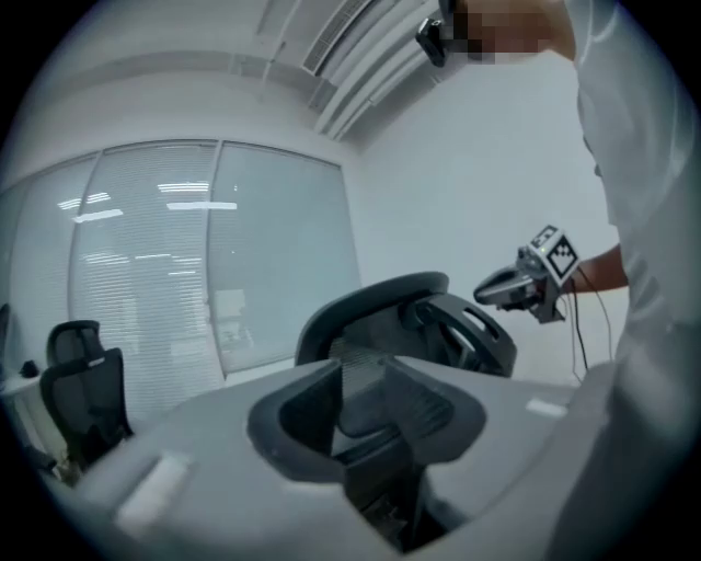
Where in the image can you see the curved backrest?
(385, 318)

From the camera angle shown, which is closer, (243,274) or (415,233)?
(243,274)

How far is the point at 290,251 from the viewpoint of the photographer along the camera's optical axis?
1.092 m

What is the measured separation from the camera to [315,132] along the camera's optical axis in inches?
51.62

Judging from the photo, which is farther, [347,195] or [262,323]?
[347,195]

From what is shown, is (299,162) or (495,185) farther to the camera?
(299,162)

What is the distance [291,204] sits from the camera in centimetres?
113.5

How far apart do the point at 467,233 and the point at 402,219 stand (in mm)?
544

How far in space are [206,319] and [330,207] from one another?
3.951ft

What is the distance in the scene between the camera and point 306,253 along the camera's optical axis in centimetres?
115.6

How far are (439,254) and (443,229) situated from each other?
0.177 metres

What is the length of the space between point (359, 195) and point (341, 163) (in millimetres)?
383

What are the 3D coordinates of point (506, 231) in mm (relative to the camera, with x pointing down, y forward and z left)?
(-272, 729, -847)

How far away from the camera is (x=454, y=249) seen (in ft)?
3.288

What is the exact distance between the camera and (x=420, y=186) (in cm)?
114.4

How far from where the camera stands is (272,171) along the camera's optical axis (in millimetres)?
1061

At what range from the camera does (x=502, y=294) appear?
232mm

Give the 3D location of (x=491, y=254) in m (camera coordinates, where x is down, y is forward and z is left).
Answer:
(-0.148, 0.816, -0.793)
